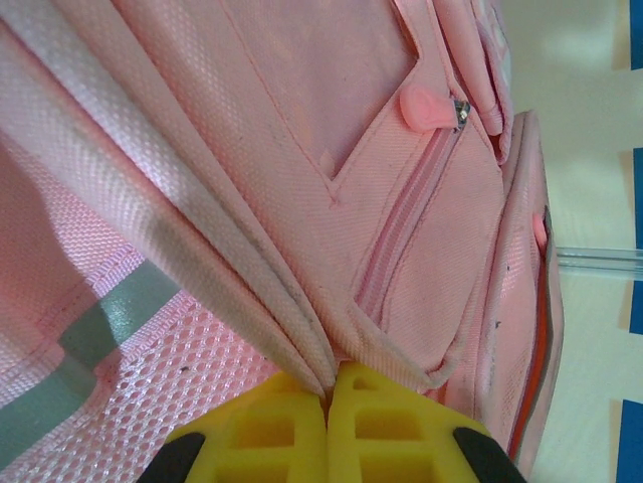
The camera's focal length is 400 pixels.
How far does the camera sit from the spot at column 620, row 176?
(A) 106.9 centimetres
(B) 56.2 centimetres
B

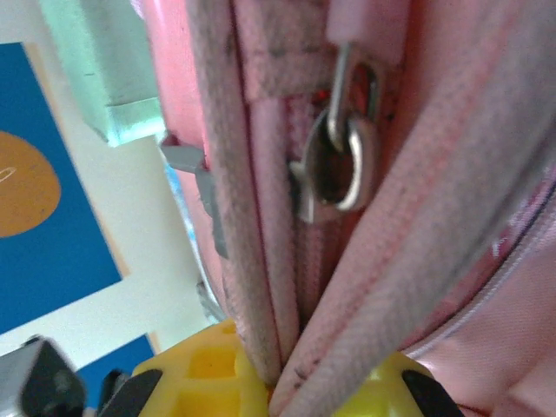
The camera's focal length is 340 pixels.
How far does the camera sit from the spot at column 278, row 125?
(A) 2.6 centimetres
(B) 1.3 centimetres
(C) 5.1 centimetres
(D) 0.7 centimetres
C

